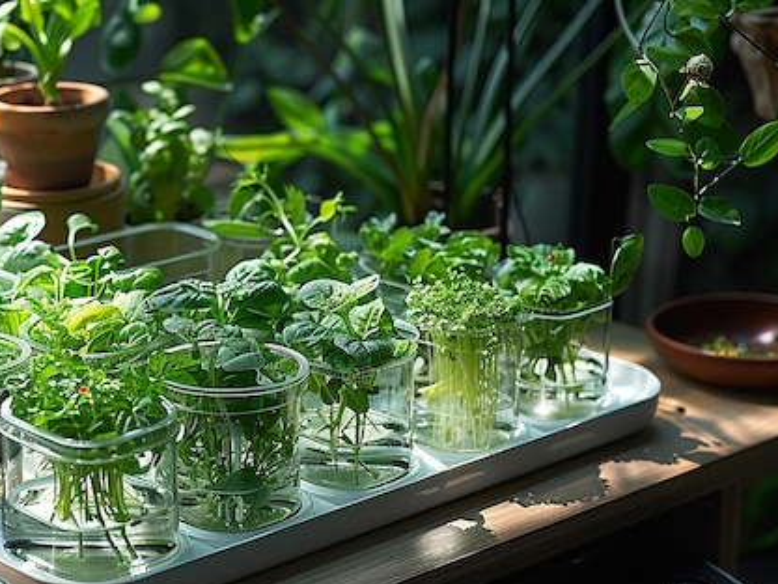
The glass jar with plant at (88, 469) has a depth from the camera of 1.48 m.
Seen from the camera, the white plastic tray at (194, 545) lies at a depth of 1.55 m.
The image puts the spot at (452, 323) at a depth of 1.66 m.
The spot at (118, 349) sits 1.59 m from the camera.
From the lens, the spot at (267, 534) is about 1.56 m away.
